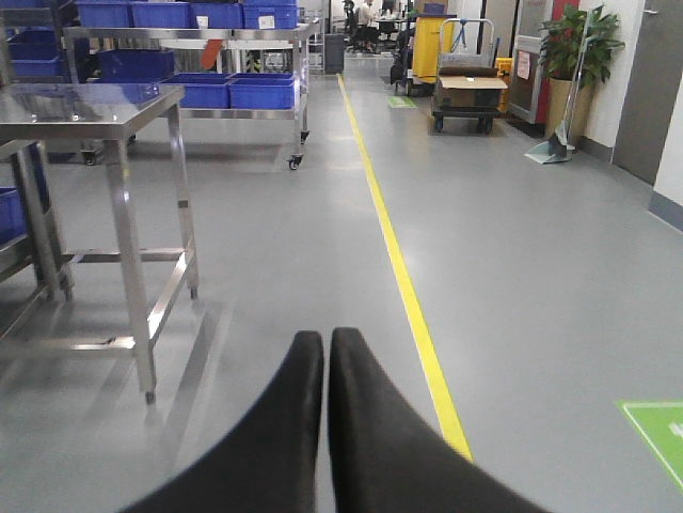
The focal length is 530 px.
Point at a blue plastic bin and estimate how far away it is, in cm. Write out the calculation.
Position in the image: (250, 93)
Edge pixels: (229, 93), (294, 93)
Size in pixels = 294 - 229 = 65 px
Actual size ≈ 42.4 cm
Depth = focal length * actual size / size in pixels = 530 * 42.4 / 65 = 345.7 cm
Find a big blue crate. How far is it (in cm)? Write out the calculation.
Position in the image: (254, 20)
Edge pixels: (244, 17), (297, 17)
Size in pixels = 297 - 244 = 53 px
Actual size ≈ 33.2 cm
Depth = focal length * actual size / size in pixels = 530 * 33.2 / 53 = 332.0 cm
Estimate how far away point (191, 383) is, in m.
1.552
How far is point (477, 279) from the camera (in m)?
2.150
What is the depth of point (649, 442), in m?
1.357
